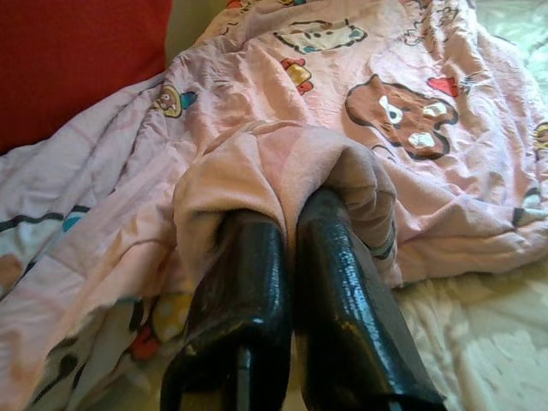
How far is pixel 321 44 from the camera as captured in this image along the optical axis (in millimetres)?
784

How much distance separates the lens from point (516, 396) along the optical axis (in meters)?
0.308

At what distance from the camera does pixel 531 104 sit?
580mm

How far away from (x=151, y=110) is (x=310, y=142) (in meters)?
0.550

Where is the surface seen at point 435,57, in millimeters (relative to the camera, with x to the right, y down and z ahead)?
(350, -304, 724)

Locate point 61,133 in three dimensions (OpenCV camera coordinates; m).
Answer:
(-0.293, -0.094, 0.478)

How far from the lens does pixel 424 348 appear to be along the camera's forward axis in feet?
1.113

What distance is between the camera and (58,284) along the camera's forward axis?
0.369 meters

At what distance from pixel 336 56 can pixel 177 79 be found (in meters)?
0.343

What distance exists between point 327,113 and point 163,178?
29.6 centimetres

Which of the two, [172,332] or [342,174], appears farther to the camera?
[172,332]

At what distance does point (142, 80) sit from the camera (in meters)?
0.666

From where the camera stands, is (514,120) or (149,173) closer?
(149,173)

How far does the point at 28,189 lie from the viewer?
408 mm

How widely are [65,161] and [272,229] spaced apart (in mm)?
472

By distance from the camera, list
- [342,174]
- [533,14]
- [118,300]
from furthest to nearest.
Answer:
[533,14] > [118,300] > [342,174]

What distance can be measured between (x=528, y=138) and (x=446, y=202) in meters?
0.286

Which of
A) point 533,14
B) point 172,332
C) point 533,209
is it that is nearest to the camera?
point 172,332

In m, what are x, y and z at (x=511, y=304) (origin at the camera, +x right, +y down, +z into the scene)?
(0.260, 0.112, 0.367)

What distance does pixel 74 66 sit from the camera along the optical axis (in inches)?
19.37

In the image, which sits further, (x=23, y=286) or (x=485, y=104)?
(x=485, y=104)

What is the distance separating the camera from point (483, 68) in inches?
25.20

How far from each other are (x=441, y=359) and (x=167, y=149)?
445 millimetres
